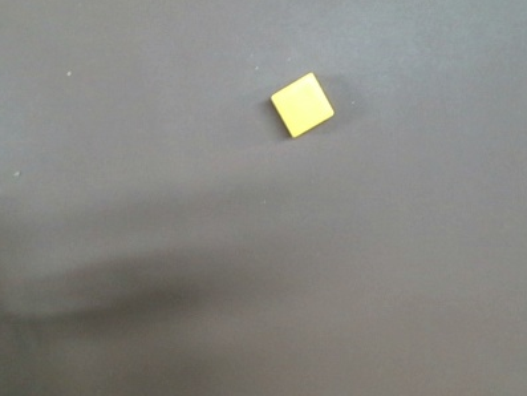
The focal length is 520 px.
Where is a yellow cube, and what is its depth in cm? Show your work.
Position in the image: (303, 106)
Endpoints: (282, 116), (323, 93)
Span in pixels = √((323 - 282)² + (116 - 93)²) = 47 px
True span ≈ 5.0 cm
Distance from the camera = focal length × true span / span in pixels = 520 × 5.0 / 47 = 55.3 cm
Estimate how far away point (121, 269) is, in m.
0.630
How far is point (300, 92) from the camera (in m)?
0.540
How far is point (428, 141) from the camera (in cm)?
58.1
